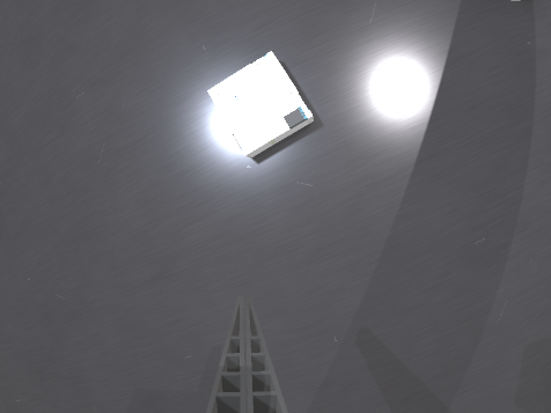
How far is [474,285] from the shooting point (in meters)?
0.294

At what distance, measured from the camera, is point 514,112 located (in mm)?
282

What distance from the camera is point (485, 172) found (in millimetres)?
289

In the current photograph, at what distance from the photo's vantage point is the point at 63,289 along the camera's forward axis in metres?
0.355

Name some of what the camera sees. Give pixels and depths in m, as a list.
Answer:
- box [261,105]: 0.292 m

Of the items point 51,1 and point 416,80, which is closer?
point 416,80

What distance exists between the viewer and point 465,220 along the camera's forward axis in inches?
11.55

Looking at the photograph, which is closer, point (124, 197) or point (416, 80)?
point (416, 80)

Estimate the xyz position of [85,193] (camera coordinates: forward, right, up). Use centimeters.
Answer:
(34.6, -18.6, 1.3)

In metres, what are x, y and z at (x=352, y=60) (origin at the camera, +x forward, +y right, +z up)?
(0.302, 0.065, 0.121)

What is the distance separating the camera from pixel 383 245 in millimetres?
305

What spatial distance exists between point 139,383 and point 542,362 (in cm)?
39.7

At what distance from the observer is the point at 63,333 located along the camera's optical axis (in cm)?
35.9

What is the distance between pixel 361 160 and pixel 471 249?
11.9 centimetres

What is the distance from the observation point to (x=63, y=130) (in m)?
0.347

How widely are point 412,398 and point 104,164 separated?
360mm

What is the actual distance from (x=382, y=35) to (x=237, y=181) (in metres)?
0.176
